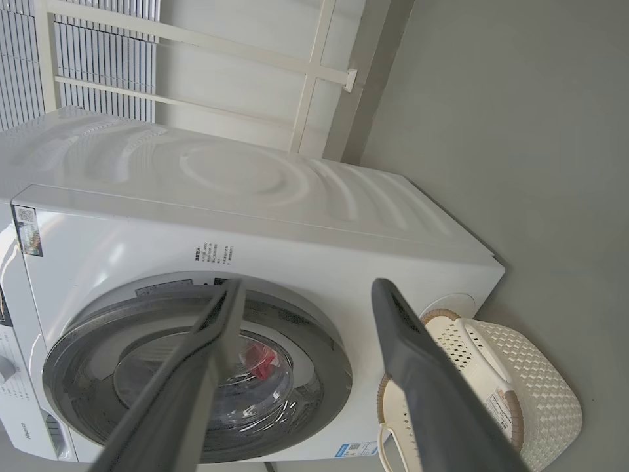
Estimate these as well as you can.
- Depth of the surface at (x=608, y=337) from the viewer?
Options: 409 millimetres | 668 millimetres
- 409 millimetres
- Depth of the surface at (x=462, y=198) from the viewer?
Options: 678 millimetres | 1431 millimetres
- 678 millimetres
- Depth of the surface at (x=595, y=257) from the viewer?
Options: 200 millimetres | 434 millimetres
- 434 millimetres
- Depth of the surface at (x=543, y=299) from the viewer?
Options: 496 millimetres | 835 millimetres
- 496 millimetres
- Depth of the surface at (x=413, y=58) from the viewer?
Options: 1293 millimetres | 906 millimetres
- 906 millimetres
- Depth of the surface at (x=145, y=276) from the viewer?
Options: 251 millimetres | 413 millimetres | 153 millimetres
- 413 millimetres
